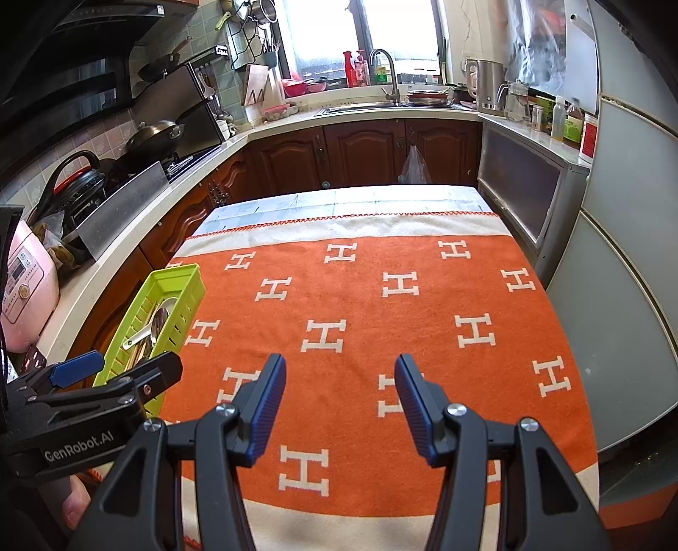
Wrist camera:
distance camera the spot at pixel (398,221) 43.4 centimeters
distance camera the spot at pixel (165,311) 31.9 centimeters
distance camera the spot at pixel (284,303) 33.7 centimeters
distance camera the spot at pixel (192,127) 83.0 centimeters
distance camera the spot at pixel (393,295) 32.0 centimeters
